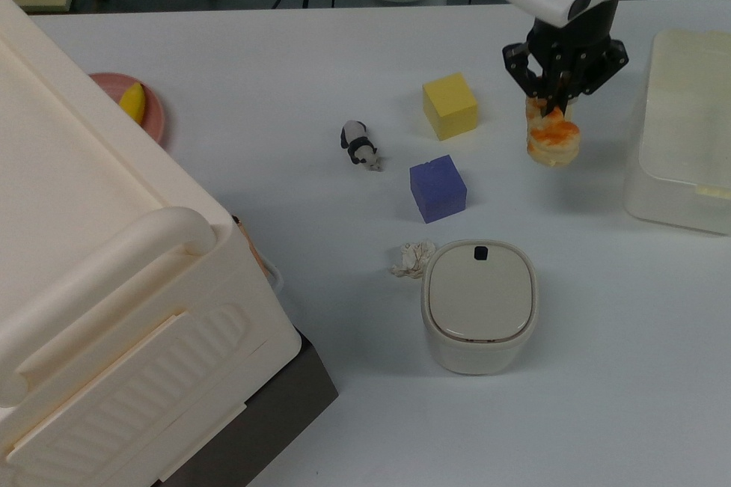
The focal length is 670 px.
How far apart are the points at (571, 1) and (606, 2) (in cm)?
7.2
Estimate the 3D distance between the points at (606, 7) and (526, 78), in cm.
11.7
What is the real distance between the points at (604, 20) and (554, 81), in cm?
9.3
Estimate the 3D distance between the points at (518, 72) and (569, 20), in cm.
8.9
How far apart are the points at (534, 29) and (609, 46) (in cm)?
8.3
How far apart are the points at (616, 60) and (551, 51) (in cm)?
7.2
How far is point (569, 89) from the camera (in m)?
0.715
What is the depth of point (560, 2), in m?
0.547
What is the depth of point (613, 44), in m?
0.683
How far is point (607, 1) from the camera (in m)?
0.606
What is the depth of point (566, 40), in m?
0.633
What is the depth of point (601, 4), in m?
0.603
